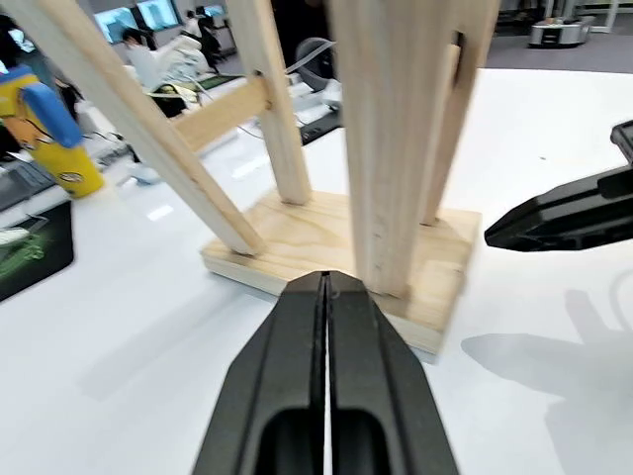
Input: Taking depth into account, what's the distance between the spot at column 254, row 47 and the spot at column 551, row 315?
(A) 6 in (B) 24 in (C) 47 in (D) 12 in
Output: (D) 12 in
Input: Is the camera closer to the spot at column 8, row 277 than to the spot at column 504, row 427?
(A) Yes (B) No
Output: (B) No
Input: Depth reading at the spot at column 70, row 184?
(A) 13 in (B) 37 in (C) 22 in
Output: (C) 22 in
